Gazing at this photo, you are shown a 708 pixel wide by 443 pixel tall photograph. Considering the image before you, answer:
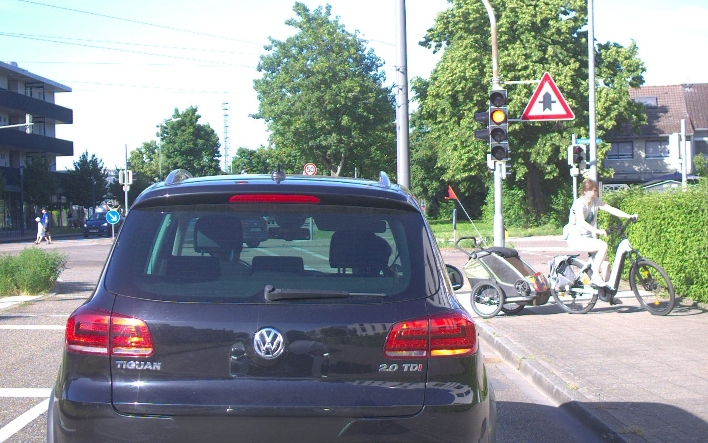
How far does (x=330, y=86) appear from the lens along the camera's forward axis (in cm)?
6868

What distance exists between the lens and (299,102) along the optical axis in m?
67.0

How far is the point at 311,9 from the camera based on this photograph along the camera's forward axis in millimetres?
68866

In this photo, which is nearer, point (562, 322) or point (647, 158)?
point (562, 322)

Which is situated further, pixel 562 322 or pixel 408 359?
pixel 562 322

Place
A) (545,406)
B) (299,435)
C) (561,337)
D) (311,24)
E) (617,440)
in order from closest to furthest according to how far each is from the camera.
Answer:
(299,435) → (617,440) → (545,406) → (561,337) → (311,24)

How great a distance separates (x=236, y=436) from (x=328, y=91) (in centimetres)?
6179

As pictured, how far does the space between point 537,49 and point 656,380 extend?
132 ft

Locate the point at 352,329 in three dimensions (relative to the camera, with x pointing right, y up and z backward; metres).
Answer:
(0.00, -0.42, -4.75)

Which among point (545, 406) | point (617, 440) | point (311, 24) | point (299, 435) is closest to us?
point (299, 435)

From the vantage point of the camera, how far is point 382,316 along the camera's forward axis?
4756 mm

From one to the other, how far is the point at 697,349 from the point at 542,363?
5.94 ft

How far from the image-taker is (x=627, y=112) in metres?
48.5

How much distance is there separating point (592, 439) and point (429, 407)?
13.9 ft

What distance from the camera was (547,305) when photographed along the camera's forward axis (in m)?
16.9

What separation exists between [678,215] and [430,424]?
14263 millimetres

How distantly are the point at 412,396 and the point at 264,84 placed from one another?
66.1m

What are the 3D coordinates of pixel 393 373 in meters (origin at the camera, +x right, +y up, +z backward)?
(0.16, -0.58, -4.73)

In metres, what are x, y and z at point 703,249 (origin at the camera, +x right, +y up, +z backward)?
(4.74, -0.44, -17.04)

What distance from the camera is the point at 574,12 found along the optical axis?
49.7 metres

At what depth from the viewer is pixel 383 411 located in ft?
15.4

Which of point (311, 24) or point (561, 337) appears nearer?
point (561, 337)

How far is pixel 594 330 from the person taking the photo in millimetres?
14452
